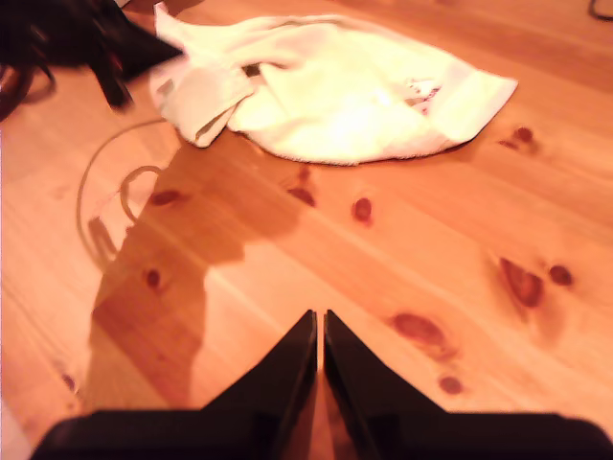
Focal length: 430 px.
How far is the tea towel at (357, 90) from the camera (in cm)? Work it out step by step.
Real size ≈ 36.4 cm
Edge pixels: (151, 77), (507, 101)
Size in pixels = √((507 - 151)² + (101 - 77)²) = 357 px
Distance = focal length · real size / size in pixels = 430 · 36.4 / 357 = 43.8 cm
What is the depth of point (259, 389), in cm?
8.6
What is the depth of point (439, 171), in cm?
36.7
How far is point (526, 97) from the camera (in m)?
0.388
